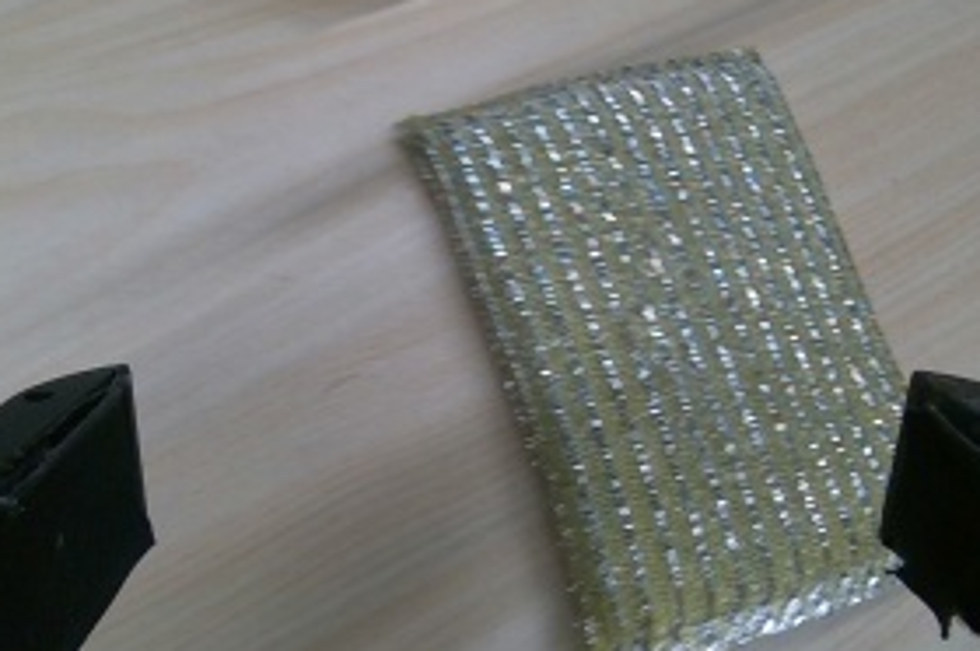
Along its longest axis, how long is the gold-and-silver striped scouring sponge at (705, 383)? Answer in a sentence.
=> The estimate for the length of the gold-and-silver striped scouring sponge at (705, 383) is 0.136 meters.
